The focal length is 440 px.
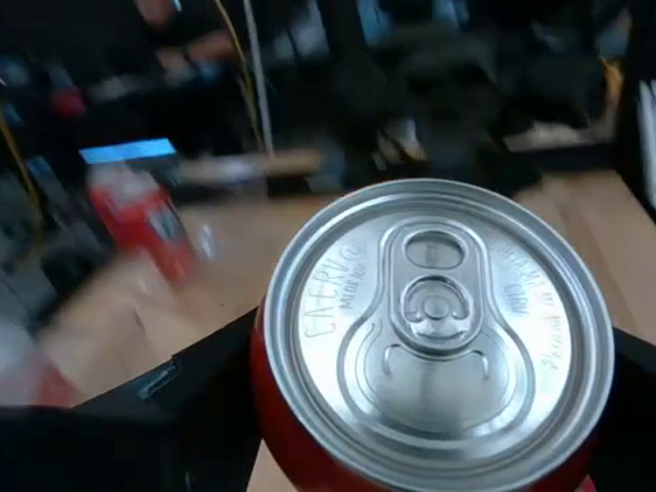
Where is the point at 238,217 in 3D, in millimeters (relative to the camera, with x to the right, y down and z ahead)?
(-136, -43, 689)

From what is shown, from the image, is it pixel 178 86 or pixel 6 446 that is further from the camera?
pixel 178 86

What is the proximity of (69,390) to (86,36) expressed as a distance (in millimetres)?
3067

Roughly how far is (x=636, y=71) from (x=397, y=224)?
23.08 inches

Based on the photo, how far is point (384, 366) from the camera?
0.065m

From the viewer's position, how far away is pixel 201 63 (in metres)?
2.357

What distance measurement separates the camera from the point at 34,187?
8.862 ft

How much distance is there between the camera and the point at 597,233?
19.09 inches

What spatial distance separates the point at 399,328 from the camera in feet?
0.222

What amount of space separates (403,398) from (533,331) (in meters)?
0.025

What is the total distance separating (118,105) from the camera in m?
2.187

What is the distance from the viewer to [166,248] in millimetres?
552

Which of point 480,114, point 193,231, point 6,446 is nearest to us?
point 6,446

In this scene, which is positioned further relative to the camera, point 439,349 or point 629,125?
point 629,125

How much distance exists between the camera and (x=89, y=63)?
2403mm

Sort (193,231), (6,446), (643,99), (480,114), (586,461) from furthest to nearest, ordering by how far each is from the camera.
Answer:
(193,231)
(643,99)
(480,114)
(586,461)
(6,446)

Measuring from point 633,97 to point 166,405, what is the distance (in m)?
0.634

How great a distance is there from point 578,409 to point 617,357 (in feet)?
0.057

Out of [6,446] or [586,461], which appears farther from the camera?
[586,461]

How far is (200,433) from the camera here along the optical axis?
6.8 cm

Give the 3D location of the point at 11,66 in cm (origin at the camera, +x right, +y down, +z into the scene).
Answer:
(-131.8, -75.1, 193.9)

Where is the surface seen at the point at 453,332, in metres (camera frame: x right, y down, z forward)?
(0.019, 0.013, 0.067)

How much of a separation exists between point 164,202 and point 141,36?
8.113ft
